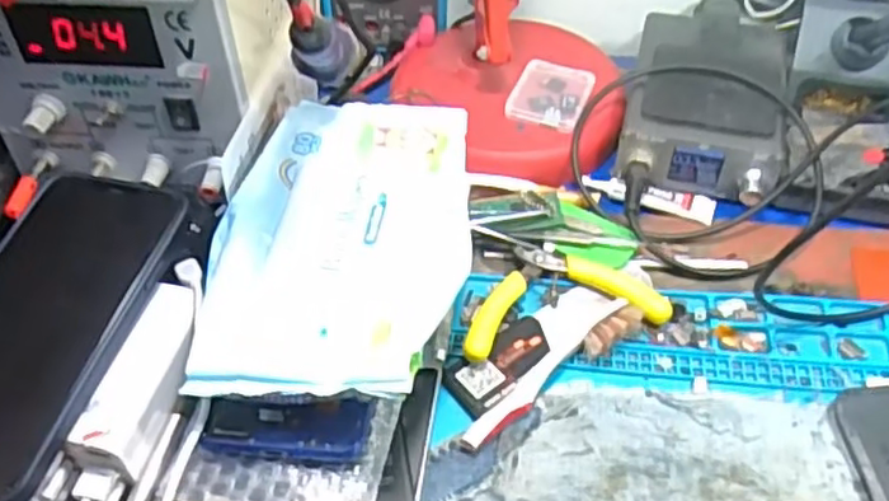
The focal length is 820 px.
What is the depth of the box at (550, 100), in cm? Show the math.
Opposite edges: (514, 85), (585, 104)
Real size parallel to the image plane ≈ 4.4 cm
Apparent size = √((585 − 514)² + (104 − 85)²) = 73 px
Depth = focal length × real size ÷ apparent size = 820 × 4.4 ÷ 73 = 49.4 cm
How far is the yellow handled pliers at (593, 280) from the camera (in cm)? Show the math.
Opposite edges: (462, 349), (672, 305)
Real size parallel to the image plane ≈ 10.7 cm
Apparent size = √((672 − 462)² + (349 − 305)²) = 215 px
Depth = focal length × real size ÷ apparent size = 820 × 10.7 ÷ 215 = 40.8 cm
